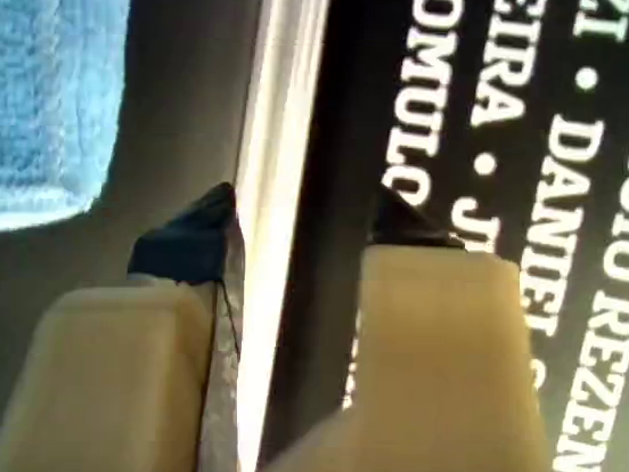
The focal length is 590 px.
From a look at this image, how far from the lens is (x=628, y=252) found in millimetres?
330

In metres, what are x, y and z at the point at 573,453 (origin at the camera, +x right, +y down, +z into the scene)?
(0.157, 0.131, 0.346)

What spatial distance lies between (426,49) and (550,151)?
0.092 metres

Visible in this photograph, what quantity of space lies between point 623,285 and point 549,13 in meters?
0.159

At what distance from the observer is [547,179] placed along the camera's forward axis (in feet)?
1.106

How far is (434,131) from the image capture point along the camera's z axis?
0.348 meters

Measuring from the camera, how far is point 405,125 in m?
0.351

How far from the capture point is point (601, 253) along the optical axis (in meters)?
0.334

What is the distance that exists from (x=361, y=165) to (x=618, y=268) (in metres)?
0.159

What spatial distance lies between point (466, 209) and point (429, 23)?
0.359 ft

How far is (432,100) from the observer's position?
347 mm

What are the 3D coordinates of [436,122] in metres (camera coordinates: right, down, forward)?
(0.072, -0.066, 0.348)

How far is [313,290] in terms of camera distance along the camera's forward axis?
374 mm

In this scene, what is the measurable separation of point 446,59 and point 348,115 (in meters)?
0.065

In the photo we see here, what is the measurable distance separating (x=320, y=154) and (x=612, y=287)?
0.615 ft

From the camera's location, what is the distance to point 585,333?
1.112 feet

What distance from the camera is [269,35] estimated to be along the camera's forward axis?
27.2cm

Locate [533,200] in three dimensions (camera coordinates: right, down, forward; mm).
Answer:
(127, -21, 340)
